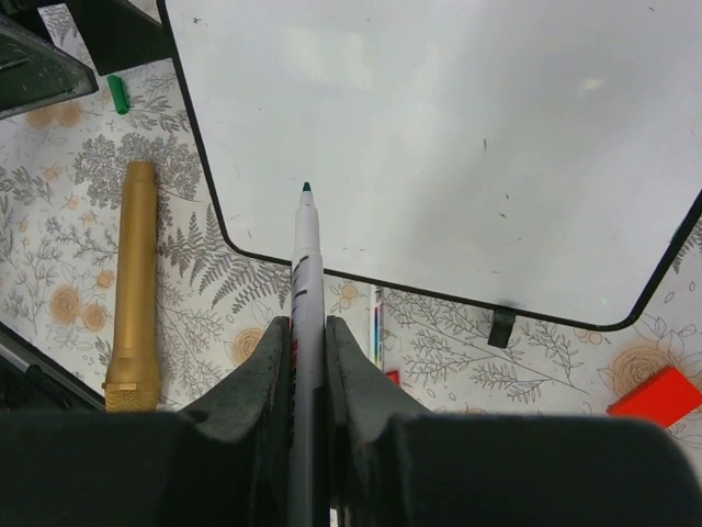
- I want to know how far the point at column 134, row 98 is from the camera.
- 46.3 cm
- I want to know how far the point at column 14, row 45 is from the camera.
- 23.0 cm
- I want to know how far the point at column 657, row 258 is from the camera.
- 27.6 cm
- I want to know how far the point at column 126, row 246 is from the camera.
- 41.0 cm
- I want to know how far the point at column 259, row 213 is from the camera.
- 35.2 cm
